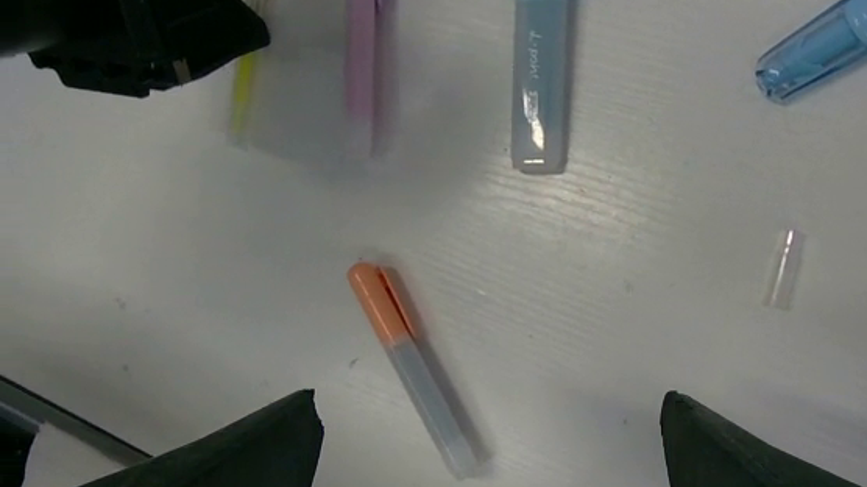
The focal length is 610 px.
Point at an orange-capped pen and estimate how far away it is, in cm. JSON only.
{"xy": [379, 300], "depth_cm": 29.8}
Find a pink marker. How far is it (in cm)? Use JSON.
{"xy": [359, 105], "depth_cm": 29.5}
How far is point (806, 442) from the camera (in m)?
0.263
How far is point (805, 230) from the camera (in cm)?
25.5
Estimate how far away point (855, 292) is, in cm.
25.2
